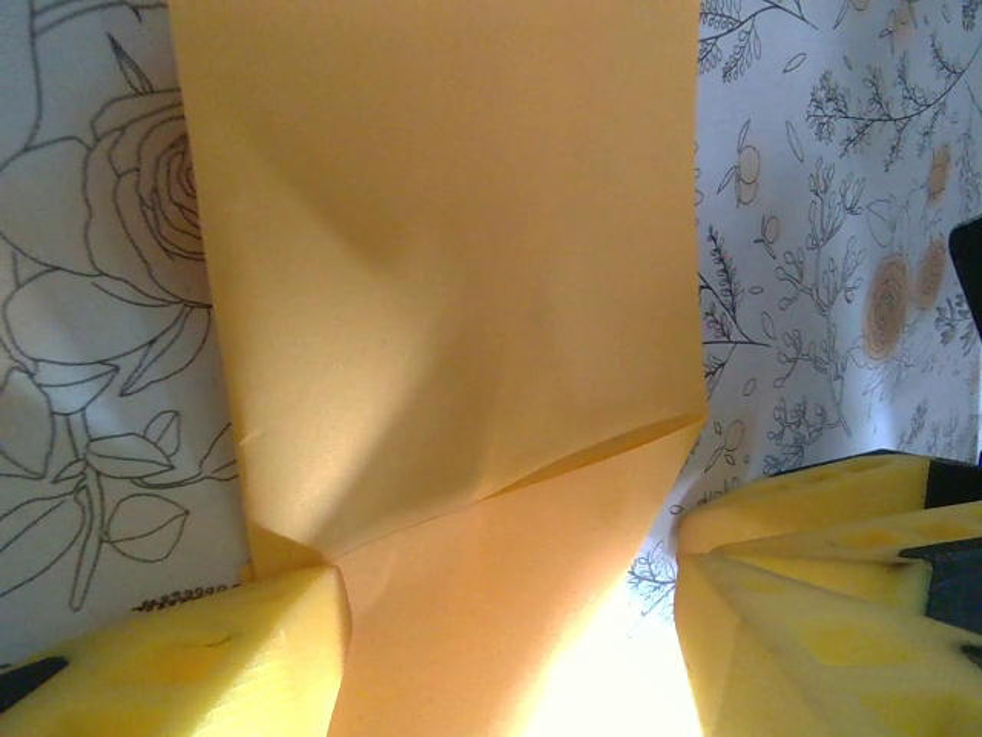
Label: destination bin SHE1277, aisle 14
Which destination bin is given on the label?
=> Bin SHE1277
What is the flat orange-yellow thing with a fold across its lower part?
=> It looks like a sheet of paper or an envelope, folded across its lower part.
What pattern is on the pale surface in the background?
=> Line-drawn flowers, leaves and sprigs
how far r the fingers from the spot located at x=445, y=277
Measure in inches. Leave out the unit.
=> 1.9
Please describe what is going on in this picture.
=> A gripper with yellow and black fingers is close to a folded, flat orange-yellow item, with one finger touching or overlapping its left edge. The item lies over a pale surface printed with flowers and leaves, and bright light comes in near the bottom.
